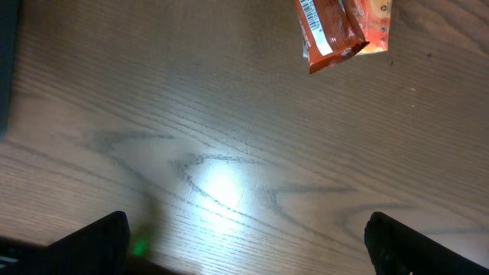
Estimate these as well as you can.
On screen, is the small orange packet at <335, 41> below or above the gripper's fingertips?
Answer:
In the image, the small orange packet at <335, 41> is above the gripper's fingertips.
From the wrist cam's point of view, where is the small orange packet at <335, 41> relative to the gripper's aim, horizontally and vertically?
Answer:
It needs 0.073 meters right and 0.054 meters up.
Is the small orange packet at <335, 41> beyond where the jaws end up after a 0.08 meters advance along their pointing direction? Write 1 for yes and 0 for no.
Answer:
1
